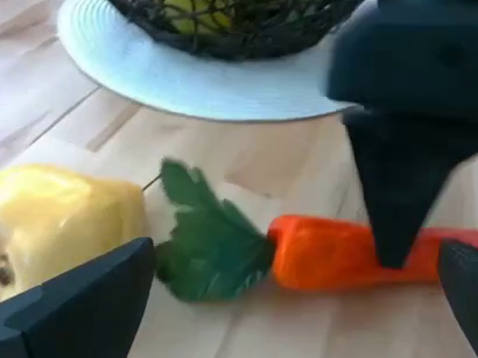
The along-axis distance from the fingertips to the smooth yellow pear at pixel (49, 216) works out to 44 millimeters.
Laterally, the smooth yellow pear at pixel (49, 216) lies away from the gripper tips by 98 millimeters left.
